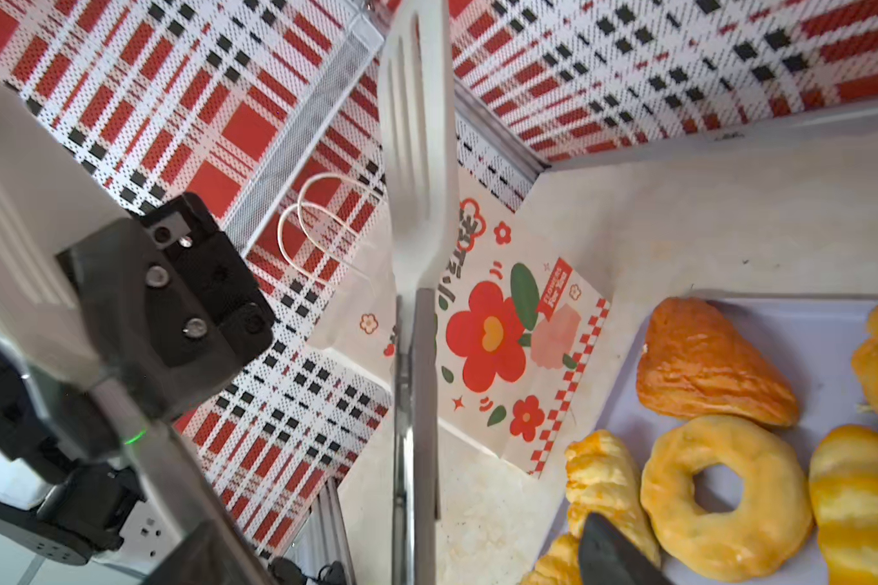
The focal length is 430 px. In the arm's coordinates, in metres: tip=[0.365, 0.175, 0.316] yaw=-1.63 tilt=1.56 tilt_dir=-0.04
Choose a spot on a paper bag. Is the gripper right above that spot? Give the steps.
Paper bag: at (499, 329)
Where the gripper would land: below the picture
Offset right in the picture ≈ -0.038 m
Offset up in the picture ≈ 0.317 m
Picture right, in the arm's axes = (cos(yaw), sin(yaw)) = (cos(-1.63), sin(-1.63)) = (-0.059, -0.998)
Picture up, in the arm's axes = (-sin(yaw), cos(yaw)) = (0.998, -0.059)
Move = offset right · picture right + offset up · picture up = -0.038 · (-0.059, -0.998) + 0.317 · (0.998, -0.059) = (0.319, 0.019) m
Goal = tip + move = (0.365, 0.175) + (0.319, 0.019) = (0.684, 0.194) m
Length of the move = √(0.319² + 0.019²) = 0.320 m
Lined up (within 0.02 m)? 0.320 ≥ 0.02, so no
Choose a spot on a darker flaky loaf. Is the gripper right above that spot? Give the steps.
Darker flaky loaf: at (713, 363)
Where the gripper would land: below the picture
Offset right in the picture ≈ 0.081 m
Offset up in the picture ≈ 0.209 m
Picture right, in the arm's axes = (cos(yaw), sin(yaw)) = (cos(-1.63), sin(-1.63)) = (-0.059, -0.998)
Picture up, in the arm's axes = (-sin(yaw), cos(yaw)) = (0.998, -0.059)
Move = offset right · picture right + offset up · picture up = 0.081 · (-0.059, -0.998) + 0.209 · (0.998, -0.059) = (0.204, -0.093) m
Goal = tip + move = (0.365, 0.175) + (0.204, -0.093) = (0.569, 0.082) m
Length of the move = √(0.204² + (-0.093)²) = 0.224 m
Lined up (within 0.02 m)? 0.224 ≥ 0.02, so no
